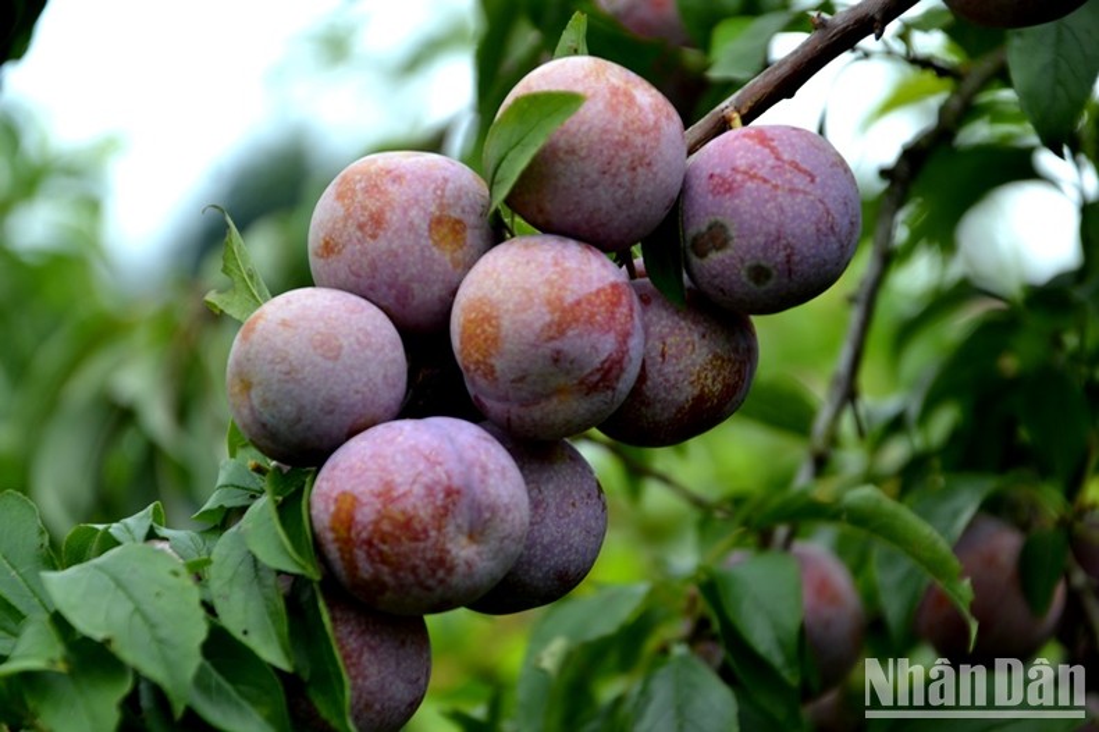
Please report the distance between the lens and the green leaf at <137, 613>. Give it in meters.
0.417
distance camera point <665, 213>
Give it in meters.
0.461
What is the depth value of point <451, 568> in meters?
0.428
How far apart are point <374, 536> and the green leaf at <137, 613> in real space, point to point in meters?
0.051
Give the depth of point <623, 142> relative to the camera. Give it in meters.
0.445
